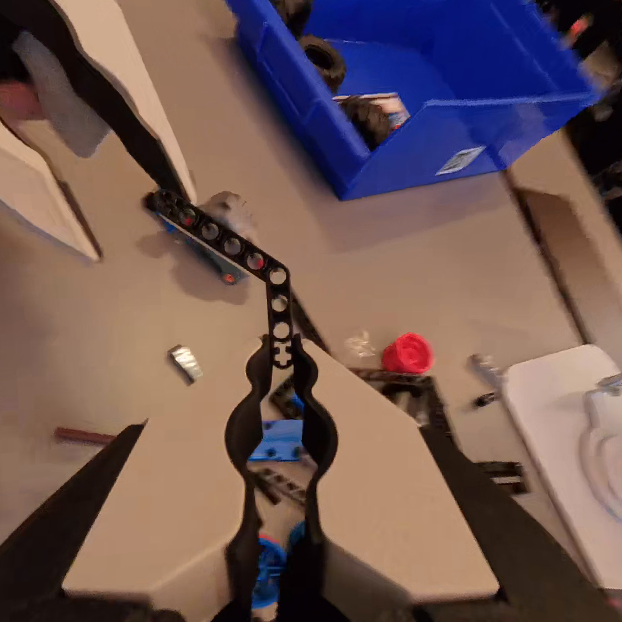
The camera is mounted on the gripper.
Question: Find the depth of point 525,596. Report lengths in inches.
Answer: Approximately 2.3 in.

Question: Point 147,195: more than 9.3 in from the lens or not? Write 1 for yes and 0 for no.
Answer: 1

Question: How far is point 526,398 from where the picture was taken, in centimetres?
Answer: Approximately 36.9 cm.

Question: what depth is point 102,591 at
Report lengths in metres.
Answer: Approximately 0.055 m.

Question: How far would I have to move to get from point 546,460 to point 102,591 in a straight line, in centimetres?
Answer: Approximately 36.5 cm.

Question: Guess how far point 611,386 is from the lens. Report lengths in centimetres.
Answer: Approximately 38.9 cm.

